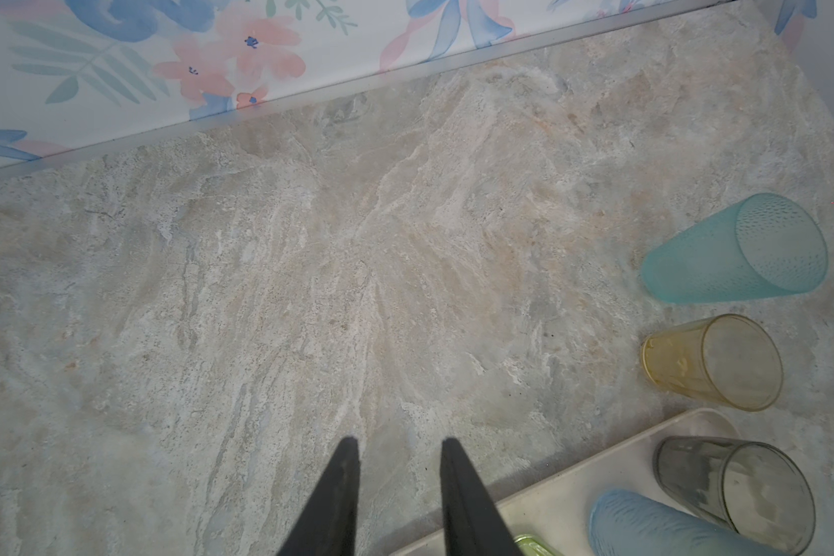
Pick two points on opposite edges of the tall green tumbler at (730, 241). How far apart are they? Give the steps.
Real size ≈ 7.7 cm
Edge pixels: (727, 208), (738, 300)
Size in the image = √((738 - 727)² + (300 - 208)²) = 93 px
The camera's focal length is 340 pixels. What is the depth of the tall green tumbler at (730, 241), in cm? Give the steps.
Distance = focal length · real size / size in the image = 340 · 7.7 / 93 = 28.2 cm
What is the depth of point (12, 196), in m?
0.35
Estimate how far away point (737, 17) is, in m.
0.51
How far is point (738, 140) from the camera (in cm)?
44.9
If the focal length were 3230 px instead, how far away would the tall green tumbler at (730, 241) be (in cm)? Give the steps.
Distance = focal length · real size / size in the image = 3230 · 7.7 / 93 = 267.4 cm
